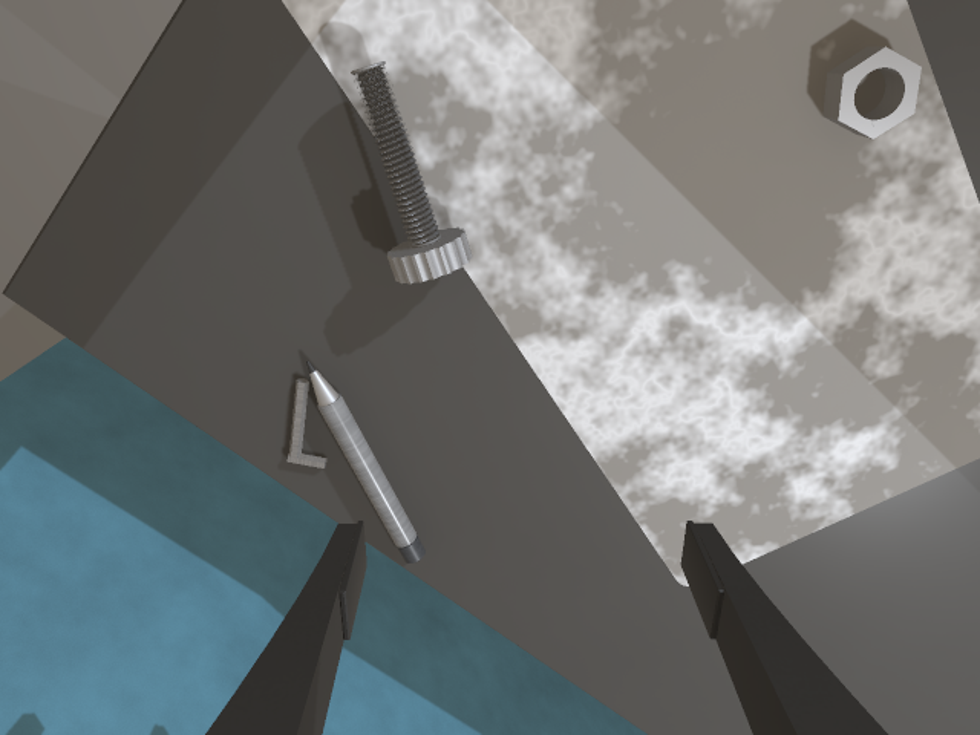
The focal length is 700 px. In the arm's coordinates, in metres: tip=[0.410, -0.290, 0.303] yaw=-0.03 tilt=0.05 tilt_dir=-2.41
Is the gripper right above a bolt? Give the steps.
Bolt: pixel (426, 241)
Where the gripper would land: (515, 264)
Offset right in the picture ≈ -0.042 m
Offset up in the picture ≈ 0.019 m
Picture right, in the arm's axes = (cos(yaw), sin(yaw)) = (cos(-0.03), sin(-0.03)) = (1.000, -0.030)
Picture up, in the arm's axes = (-sin(yaw), cos(yaw)) = (0.030, 1.000)
Move = offset right × picture right + offset up × picture up = -0.042 × (1.000, -0.030) + 0.019 × (0.030, 1.000) = (-0.041, 0.020) m
Target = tip + move = (0.410, -0.290) + (-0.041, 0.020) = (0.369, -0.270) m
Length of the move = √((-0.041)² + 0.020²) = 0.046 m
Lined up (within 0.02 m)? 0.046 ≥ 0.02, so no
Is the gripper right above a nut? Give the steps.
Nut: pixel (891, 100)
Where the gripper would land: (515, 264)
Offset right in the picture ≈ 0.164 m
Offset up in the picture ≈ 0.080 m
Picture right, in the arm's axes = (cos(yaw), sin(yaw)) = (cos(-0.03), sin(-0.03)) = (1.000, -0.030)
Picture up, in the arm's axes = (-sin(yaw), cos(yaw)) = (0.030, 1.000)
Move = offset right × picture right + offset up × picture up = 0.164 × (1.000, -0.030) + 0.080 × (0.030, 1.000) = (0.166, 0.075) m
Target = tip + move = (0.410, -0.290) + (0.166, 0.075) = (0.576, -0.215) m
Length of the move = √(0.166² + 0.075²) = 0.182 m
Lined up (within 0.02 m)? 0.182 ≥ 0.02, so no
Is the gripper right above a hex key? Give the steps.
Hex key: pixel (299, 429)
Where the gripper would land: (515, 264)
Offset right in the picture ≈ -0.117 m
Offset up in the picture ≈ -0.094 m
Picture right, in the arm's axes = (cos(yaw), sin(yaw)) = (cos(-0.03), sin(-0.03)) = (1.000, -0.030)
Picture up, in the arm's axes = (-sin(yaw), cos(yaw)) = (0.030, 1.000)
Move = offset right × picture right + offset up × picture up = -0.117 × (1.000, -0.030) + (-0.094) × (0.030, 1.000) = (-0.120, -0.090) m
Target = tip + move = (0.410, -0.290) + (-0.120, -0.090) = (0.290, -0.380) m
Length of the move = √((-0.120)² + (-0.090)²) = 0.150 m
Lined up (within 0.02 m)? 0.150 ≥ 0.02, so no
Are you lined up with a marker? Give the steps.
Marker: pixel (366, 467)
Where the gripper would land: (515, 264)
Offset right in the picture ≈ -0.080 m
Offset up in the picture ≈ -0.113 m
Picture right, in the arm's axes = (cos(yaw), sin(yaw)) = (cos(-0.03), sin(-0.03)) = (1.000, -0.030)
Picture up, in the arm's axes = (-sin(yaw), cos(yaw)) = (0.030, 1.000)
Move = offset right × picture right + offset up × picture up = -0.080 × (1.000, -0.030) + (-0.113) × (0.030, 1.000) = (-0.083, -0.111) m
Target = tip + move = (0.410, -0.290) + (-0.083, -0.111) = (0.327, -0.401) m
Length of the move = √((-0.083)² + (-0.111)²) = 0.139 m
Lined up (within 0.02 m)? 0.139 ≥ 0.02, so no
